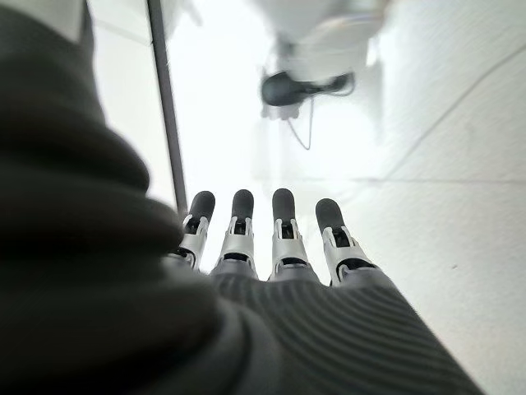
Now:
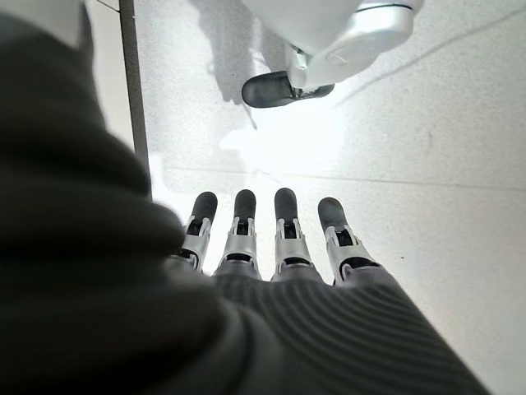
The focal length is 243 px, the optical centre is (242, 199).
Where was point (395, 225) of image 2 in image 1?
[441, 229]
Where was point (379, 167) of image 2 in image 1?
[414, 165]
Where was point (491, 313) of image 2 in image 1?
out of view
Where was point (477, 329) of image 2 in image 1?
out of view
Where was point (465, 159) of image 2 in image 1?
[517, 151]
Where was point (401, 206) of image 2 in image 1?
[446, 208]
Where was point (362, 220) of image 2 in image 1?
[401, 224]
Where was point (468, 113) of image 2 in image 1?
[513, 100]
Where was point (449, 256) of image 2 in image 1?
[513, 265]
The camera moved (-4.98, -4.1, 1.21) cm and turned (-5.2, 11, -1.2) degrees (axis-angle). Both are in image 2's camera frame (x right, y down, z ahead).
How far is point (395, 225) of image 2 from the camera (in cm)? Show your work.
Match in image 1: (441, 229)
Lens distortion: small
Without the rotation = (441, 229) rotated by (5.2, -11, 1.2) degrees = (372, 208)
Shift in x = 372 - 395 = -23 px
Pixels from centre = 372 - 242 = 130 px
Depth = (focal length * move right - pixels from centre * move ahead) / shift = (243 * (-4.98) - 130 * 1.21) / (-23) = (-1210.14 - 157.3) / (-23) = -1367.44 / (-23) = 59.5 cm
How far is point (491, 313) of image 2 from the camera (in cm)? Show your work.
Match in image 1: out of view, so can't triangulate
Depth ~ 65.8 cm
